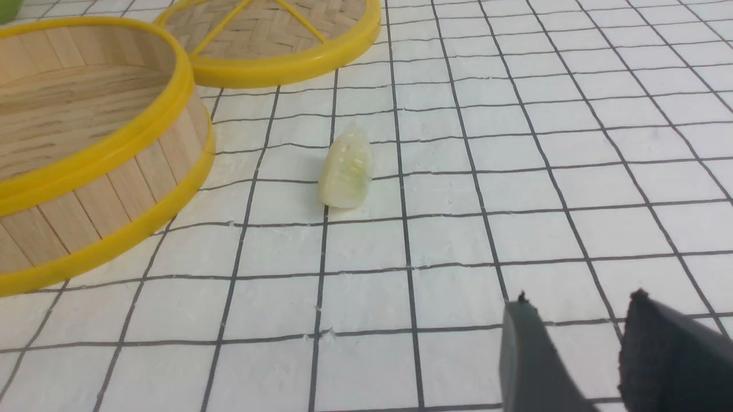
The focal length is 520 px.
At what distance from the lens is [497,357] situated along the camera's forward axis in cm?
24.3

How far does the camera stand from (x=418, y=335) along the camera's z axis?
25.4 cm

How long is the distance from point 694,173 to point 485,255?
0.15 m

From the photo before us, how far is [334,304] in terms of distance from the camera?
0.891 ft

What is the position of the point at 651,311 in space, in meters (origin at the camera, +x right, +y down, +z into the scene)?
(0.053, 0.018, 0.100)

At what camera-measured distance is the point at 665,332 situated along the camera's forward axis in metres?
0.09

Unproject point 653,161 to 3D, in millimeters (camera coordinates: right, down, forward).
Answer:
(181, -35, 342)

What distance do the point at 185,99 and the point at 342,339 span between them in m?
0.18

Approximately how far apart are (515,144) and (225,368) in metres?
0.24

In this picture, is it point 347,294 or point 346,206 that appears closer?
point 347,294

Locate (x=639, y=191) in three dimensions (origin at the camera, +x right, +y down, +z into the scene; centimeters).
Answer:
(16.1, -1.5, 32.1)

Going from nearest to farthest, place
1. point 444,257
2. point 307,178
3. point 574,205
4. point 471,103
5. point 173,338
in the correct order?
point 173,338 → point 444,257 → point 574,205 → point 307,178 → point 471,103

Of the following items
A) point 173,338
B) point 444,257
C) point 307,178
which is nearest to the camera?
point 173,338

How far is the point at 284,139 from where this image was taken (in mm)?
384

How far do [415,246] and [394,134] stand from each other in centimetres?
11.5

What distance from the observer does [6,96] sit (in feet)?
1.33

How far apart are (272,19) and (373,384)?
1.175 feet

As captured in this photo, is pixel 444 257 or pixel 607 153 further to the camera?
pixel 607 153

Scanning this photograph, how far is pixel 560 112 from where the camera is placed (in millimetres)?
390

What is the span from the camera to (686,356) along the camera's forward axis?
87mm

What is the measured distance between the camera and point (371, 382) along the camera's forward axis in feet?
0.78

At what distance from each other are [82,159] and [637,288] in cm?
29.2

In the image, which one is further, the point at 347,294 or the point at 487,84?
the point at 487,84
